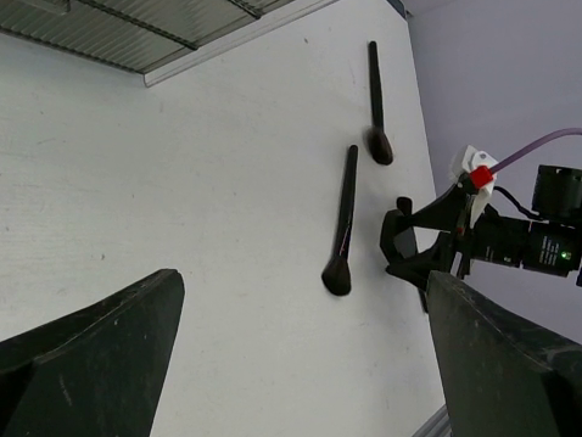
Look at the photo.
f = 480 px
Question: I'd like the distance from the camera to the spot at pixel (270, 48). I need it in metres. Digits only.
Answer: 0.479

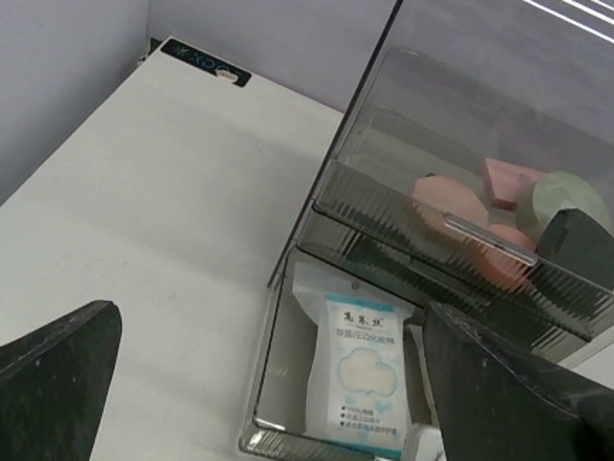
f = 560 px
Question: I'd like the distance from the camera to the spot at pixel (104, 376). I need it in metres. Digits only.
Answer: 0.137

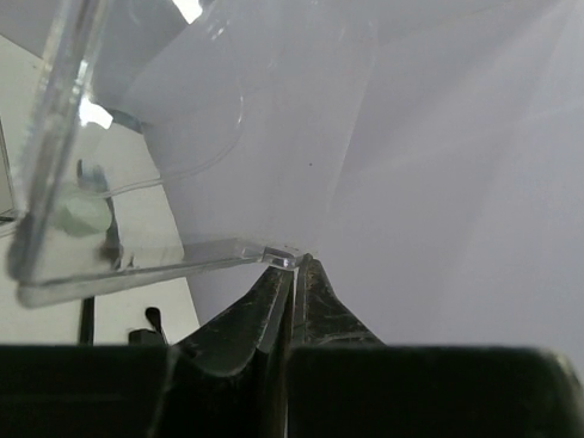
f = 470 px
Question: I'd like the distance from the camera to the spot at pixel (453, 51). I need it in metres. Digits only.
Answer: 0.960

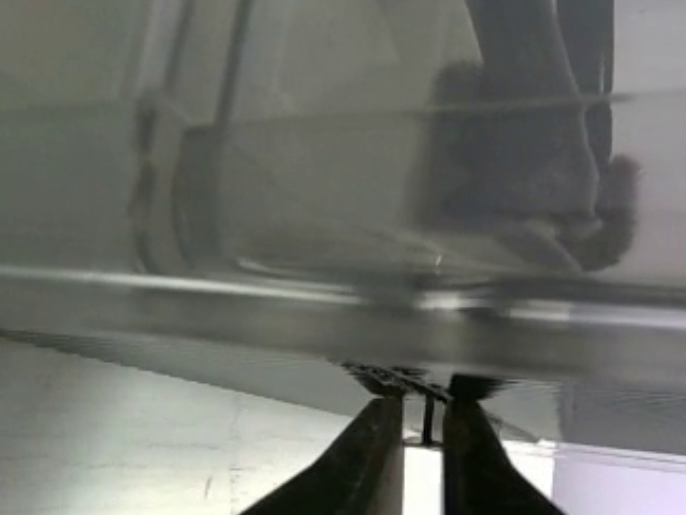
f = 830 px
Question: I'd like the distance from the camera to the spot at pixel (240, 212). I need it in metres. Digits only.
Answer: 0.090

